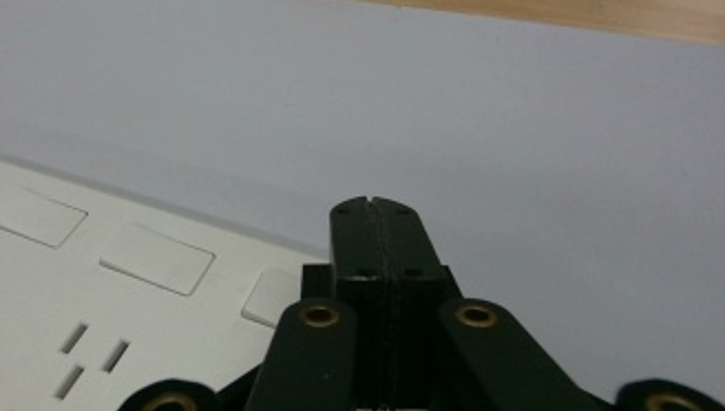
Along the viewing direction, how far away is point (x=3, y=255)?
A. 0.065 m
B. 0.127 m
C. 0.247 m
B.
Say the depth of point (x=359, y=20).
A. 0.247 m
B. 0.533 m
A.
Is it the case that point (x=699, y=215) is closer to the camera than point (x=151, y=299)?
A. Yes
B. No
B.
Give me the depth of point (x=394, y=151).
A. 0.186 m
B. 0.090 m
A.
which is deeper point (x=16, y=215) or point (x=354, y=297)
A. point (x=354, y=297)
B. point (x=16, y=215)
B.
